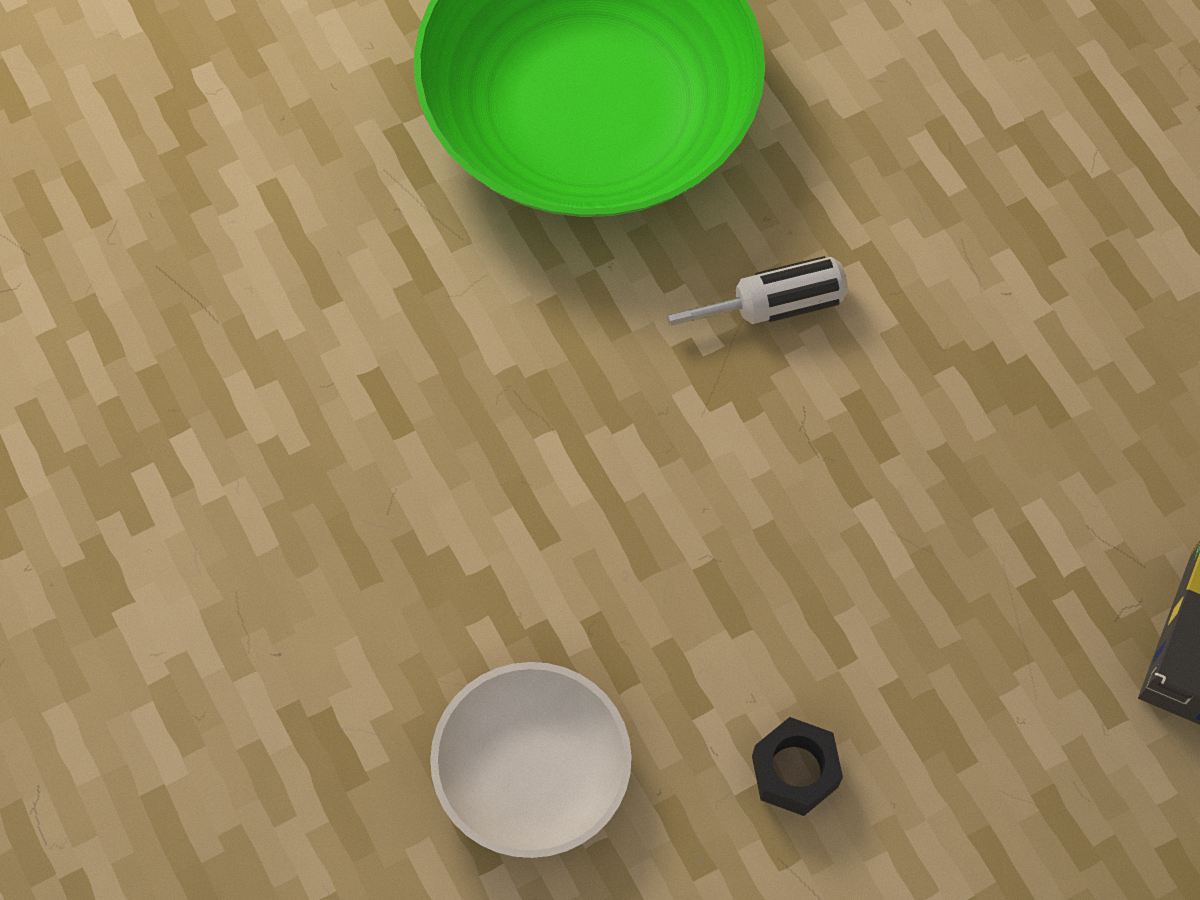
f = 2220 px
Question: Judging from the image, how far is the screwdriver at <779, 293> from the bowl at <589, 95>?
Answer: approx 5.4 inches

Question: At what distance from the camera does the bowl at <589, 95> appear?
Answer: Around 40.2 inches.

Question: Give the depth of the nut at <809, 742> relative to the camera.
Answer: 35.2 inches from the camera.

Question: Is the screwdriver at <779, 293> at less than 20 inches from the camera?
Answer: nope

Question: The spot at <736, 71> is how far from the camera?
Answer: 39.6 inches or so.

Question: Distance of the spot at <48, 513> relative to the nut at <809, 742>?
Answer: I'd say 13.1 inches.

